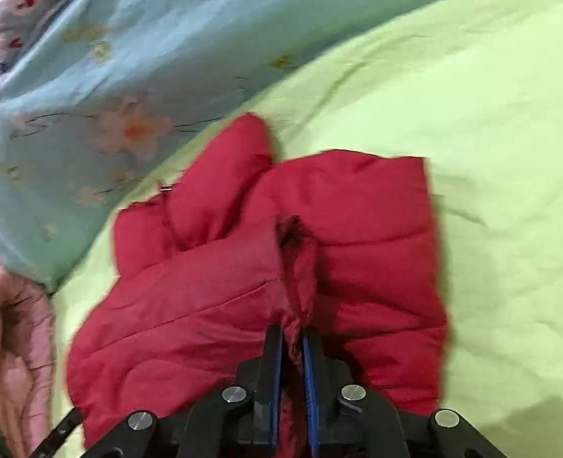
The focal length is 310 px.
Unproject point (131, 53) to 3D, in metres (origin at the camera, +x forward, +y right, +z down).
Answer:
(0.261, -0.159, -0.189)

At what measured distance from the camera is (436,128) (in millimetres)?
198

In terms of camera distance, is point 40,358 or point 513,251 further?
point 40,358

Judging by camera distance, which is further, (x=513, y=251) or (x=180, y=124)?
(x=180, y=124)

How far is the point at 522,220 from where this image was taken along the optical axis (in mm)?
137

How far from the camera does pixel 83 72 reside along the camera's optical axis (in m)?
0.259

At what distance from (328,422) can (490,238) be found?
143 mm

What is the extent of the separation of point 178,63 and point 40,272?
58.2 cm

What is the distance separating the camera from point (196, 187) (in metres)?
0.277

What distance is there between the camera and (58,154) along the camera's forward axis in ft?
1.100

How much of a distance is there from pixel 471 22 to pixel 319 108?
0.182 m

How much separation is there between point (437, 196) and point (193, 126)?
0.954 ft

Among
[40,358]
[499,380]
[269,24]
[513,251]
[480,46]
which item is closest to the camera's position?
[499,380]

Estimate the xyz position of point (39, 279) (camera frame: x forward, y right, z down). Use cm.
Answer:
(56.1, -58.2, 10.8)

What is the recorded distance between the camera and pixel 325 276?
0.460 feet

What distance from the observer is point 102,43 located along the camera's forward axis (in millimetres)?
243

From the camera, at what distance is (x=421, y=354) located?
0.398ft

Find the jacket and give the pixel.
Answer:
[194,301]
